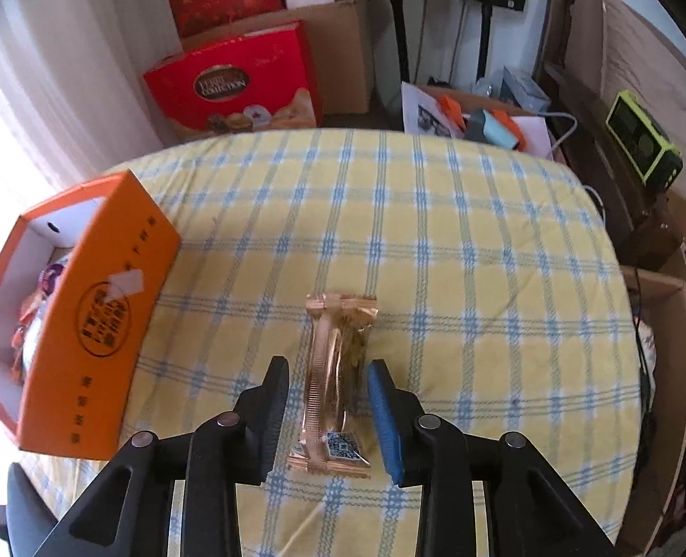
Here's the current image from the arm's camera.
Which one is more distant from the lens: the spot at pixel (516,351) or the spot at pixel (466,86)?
spot at pixel (466,86)
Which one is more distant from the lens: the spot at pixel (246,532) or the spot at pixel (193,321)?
spot at pixel (193,321)
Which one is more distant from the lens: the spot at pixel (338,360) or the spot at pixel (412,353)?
spot at pixel (412,353)
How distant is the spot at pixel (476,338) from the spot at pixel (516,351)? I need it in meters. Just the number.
0.026
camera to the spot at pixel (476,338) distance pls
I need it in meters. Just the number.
0.144
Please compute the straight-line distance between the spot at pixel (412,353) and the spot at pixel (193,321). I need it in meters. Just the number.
0.131
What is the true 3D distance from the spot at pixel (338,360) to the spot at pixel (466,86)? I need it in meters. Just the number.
0.965
